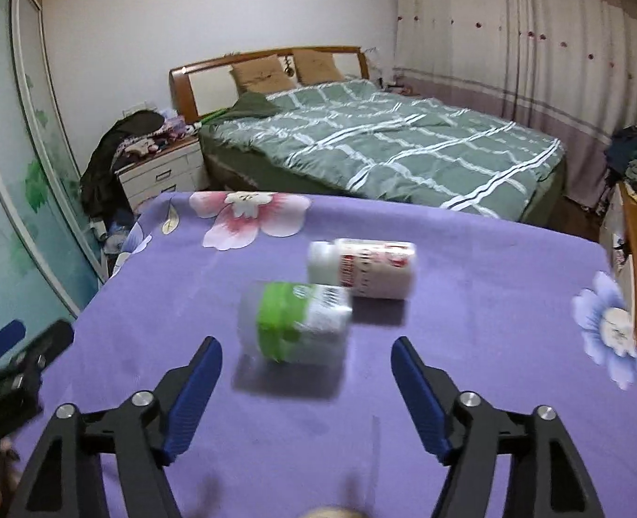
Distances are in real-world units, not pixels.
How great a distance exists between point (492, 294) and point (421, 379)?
0.631 ft

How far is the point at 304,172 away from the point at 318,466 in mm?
927

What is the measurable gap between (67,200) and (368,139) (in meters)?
1.583

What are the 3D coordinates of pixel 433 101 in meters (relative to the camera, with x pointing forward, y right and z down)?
(1.918, 0.931, -1.265)

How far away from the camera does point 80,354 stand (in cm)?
19.7

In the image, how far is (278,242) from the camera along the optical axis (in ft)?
1.010

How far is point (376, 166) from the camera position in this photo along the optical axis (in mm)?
842

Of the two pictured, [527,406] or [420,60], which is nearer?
[527,406]

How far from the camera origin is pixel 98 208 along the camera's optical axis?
1.431 m

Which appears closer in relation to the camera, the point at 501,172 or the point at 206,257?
the point at 206,257

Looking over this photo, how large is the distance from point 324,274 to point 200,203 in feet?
0.736

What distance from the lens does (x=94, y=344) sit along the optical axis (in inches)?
8.19

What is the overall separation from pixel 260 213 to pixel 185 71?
80.32 inches

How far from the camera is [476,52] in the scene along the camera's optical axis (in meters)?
1.980

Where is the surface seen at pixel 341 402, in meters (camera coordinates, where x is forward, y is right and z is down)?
(0.172, 0.016, 0.094)

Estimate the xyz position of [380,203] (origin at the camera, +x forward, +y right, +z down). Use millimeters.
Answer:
(311, 69, -62)

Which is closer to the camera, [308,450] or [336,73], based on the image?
[308,450]

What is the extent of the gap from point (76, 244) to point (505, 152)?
2131mm

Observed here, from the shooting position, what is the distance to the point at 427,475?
12.7 cm

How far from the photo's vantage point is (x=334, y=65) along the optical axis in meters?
2.162

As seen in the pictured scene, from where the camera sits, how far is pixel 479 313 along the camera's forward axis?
0.710ft

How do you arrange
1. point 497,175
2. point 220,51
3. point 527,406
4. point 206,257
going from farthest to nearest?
point 220,51
point 497,175
point 206,257
point 527,406

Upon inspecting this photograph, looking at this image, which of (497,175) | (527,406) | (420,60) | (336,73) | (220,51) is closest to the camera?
(527,406)
